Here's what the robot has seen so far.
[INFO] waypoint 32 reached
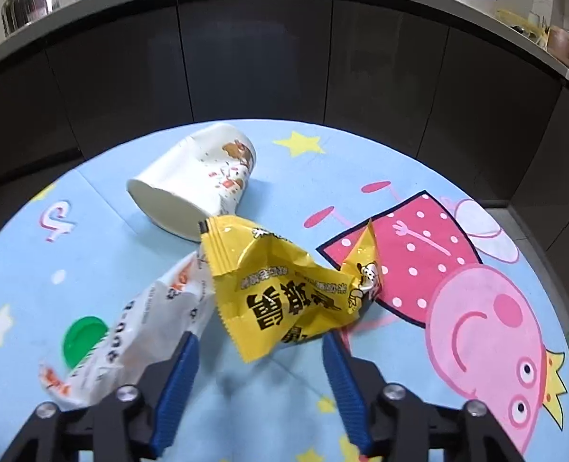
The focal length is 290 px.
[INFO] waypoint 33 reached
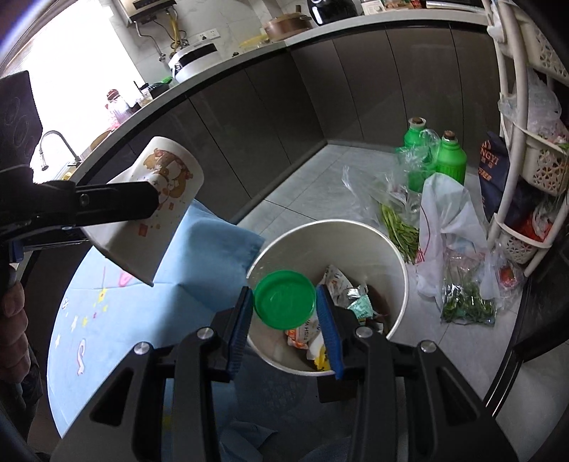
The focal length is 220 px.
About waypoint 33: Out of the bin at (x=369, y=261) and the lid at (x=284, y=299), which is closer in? the lid
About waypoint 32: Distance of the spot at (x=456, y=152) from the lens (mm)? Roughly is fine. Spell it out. eight hundred eighty-four millimetres
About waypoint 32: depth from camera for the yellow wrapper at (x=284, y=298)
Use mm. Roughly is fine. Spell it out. one hundred thirty-four millimetres
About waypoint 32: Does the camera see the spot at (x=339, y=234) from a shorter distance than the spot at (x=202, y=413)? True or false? false
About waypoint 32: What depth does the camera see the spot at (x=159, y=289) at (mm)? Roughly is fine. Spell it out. one hundred twenty-two millimetres
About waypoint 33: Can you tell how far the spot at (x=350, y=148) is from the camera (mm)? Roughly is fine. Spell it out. one thousand two hundred ninety-three millimetres
